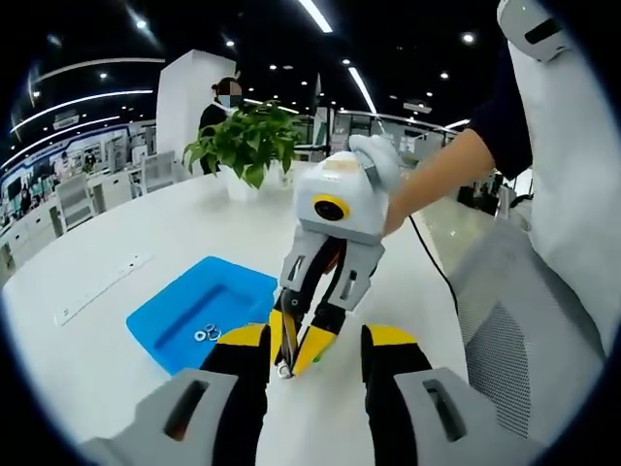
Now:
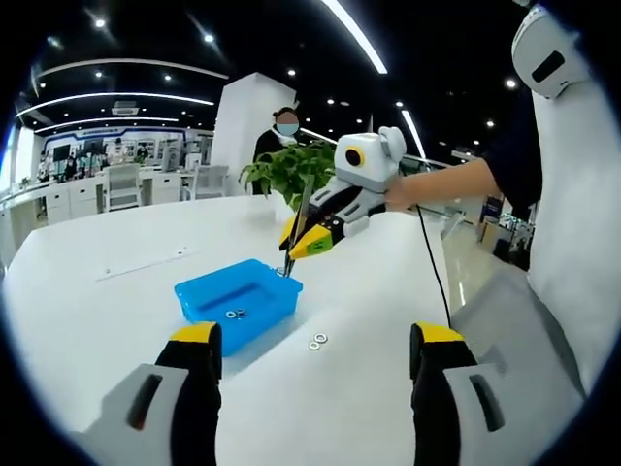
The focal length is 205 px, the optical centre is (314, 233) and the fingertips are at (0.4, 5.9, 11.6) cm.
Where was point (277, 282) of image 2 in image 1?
[245, 278]
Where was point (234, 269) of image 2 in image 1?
[191, 274]
